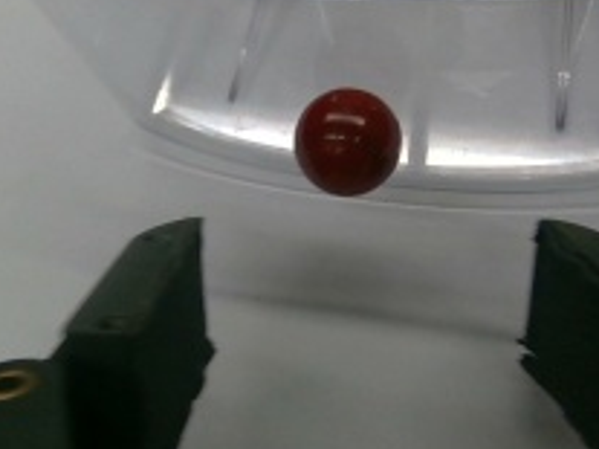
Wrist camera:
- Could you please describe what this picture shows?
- A glossy red ball-shaped object appears at the edge of a clear plastic object on a pale surface, with two dark gripper fingers in the foreground.
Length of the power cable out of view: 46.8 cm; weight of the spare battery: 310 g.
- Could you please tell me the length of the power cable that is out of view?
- The power cable is 46.8 cm long.
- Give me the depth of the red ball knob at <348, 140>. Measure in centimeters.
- 9.4 cm
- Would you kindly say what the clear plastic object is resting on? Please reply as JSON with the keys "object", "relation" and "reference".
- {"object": "clear plastic object", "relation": "on", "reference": "pale surface"}
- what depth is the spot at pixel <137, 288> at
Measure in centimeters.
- 7.4 cm
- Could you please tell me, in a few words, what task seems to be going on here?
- Reaching for a small round object
